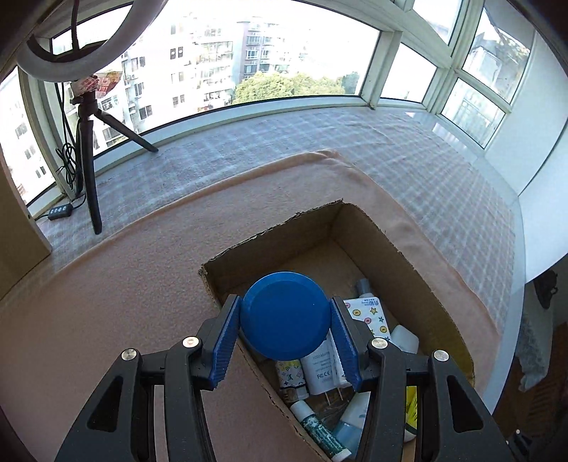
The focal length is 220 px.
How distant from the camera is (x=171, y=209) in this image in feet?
0.874

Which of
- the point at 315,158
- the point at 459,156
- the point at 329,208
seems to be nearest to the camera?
the point at 329,208

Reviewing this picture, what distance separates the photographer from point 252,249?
192mm

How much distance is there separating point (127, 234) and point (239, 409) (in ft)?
0.811

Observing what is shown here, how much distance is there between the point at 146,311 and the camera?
19.1cm

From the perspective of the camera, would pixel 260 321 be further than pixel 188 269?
No

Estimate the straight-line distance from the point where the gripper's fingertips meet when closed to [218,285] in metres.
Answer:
0.091

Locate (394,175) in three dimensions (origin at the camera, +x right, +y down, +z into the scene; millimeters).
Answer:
(225, -140, 398)

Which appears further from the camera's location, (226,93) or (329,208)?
(226,93)

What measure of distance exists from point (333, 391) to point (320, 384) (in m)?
0.023

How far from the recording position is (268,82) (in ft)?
1.414

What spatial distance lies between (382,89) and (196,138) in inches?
25.53

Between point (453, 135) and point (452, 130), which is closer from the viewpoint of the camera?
point (453, 135)

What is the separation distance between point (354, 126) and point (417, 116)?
589 mm

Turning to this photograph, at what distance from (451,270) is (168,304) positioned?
401 mm

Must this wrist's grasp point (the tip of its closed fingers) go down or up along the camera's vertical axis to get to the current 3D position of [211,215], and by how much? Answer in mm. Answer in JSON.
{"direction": "up", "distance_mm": 70}

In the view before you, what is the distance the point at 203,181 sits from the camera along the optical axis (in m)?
0.304

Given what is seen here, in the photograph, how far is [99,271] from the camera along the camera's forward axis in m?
0.200

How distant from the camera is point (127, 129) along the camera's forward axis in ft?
0.808

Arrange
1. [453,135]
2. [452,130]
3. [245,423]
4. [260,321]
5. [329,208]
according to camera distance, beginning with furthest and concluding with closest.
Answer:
1. [452,130]
2. [453,135]
3. [329,208]
4. [245,423]
5. [260,321]

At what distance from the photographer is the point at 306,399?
0.164m

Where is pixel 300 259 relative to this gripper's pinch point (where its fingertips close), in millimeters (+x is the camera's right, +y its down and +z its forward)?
(17, -15, 117)

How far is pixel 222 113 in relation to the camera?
41.0 centimetres

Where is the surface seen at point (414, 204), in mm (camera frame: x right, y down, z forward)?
(241, -72, 356)

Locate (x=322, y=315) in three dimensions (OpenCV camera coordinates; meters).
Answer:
(0.020, 0.038, 0.110)

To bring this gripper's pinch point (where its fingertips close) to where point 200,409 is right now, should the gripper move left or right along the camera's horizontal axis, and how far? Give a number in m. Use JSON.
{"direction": "left", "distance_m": 0.026}

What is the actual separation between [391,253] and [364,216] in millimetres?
49
